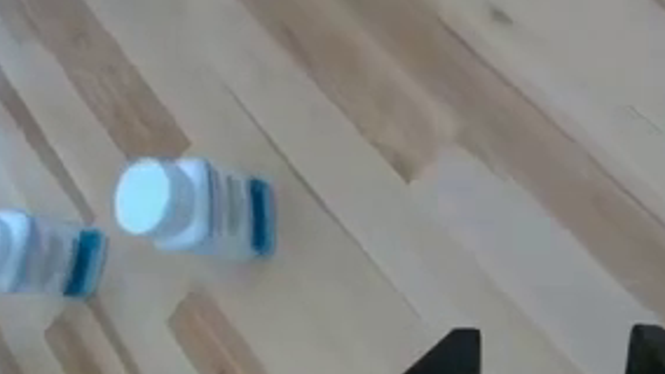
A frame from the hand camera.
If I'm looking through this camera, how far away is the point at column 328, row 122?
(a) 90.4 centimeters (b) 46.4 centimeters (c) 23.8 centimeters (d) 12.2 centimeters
b
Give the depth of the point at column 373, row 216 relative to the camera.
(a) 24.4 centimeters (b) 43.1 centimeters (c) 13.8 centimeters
b
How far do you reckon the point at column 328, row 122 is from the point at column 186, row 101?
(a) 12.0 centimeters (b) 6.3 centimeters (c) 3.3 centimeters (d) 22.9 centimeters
a
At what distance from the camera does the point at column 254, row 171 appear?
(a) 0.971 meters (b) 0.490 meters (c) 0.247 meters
b
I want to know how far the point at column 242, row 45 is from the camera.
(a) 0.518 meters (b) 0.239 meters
a
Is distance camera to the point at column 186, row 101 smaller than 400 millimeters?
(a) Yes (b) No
b
